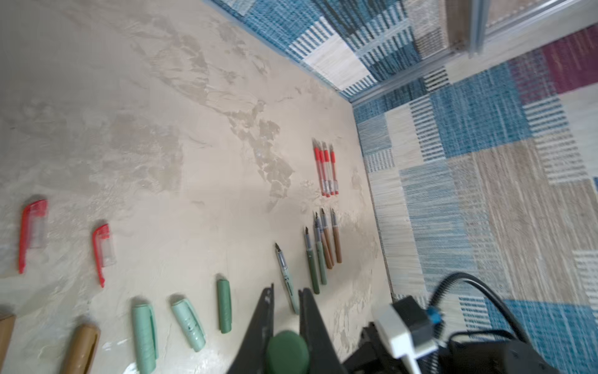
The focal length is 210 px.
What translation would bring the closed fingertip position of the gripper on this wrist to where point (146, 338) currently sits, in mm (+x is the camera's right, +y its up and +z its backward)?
(-133, -90, -106)

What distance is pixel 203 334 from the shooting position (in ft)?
0.81

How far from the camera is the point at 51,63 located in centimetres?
19.7

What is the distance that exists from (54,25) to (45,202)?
0.539 ft

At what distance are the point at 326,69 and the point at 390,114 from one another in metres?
0.31

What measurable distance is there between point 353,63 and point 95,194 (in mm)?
701

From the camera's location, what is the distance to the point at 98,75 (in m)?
0.22

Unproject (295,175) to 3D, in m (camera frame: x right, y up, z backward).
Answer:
(0.018, 0.011, -0.451)

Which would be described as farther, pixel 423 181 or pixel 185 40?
pixel 423 181

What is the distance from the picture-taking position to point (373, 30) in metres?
0.55

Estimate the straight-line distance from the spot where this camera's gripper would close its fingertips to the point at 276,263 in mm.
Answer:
275

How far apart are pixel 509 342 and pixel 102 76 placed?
1.644 ft

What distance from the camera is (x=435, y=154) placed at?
27.60 inches

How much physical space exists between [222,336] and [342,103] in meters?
0.72

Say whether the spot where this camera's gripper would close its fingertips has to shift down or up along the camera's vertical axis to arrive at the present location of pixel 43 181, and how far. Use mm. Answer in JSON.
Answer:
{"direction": "up", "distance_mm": 50}

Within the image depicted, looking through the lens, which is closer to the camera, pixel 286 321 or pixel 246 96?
pixel 286 321

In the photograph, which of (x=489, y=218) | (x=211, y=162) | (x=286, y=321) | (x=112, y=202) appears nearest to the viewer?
(x=286, y=321)

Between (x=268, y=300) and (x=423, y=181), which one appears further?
(x=423, y=181)

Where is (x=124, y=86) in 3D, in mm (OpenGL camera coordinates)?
(-186, 101, -239)

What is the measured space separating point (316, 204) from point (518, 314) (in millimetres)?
645

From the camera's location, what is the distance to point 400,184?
768 millimetres

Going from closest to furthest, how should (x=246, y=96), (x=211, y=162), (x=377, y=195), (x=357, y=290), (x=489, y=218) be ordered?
(x=211, y=162) → (x=246, y=96) → (x=357, y=290) → (x=489, y=218) → (x=377, y=195)

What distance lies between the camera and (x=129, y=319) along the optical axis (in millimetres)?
202

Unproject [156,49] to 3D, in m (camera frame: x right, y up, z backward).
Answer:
(-0.172, 0.162, -0.276)

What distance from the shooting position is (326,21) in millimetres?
498

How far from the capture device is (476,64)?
0.63 meters

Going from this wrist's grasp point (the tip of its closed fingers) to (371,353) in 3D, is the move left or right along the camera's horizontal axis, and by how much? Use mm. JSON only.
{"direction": "right", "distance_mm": 101}
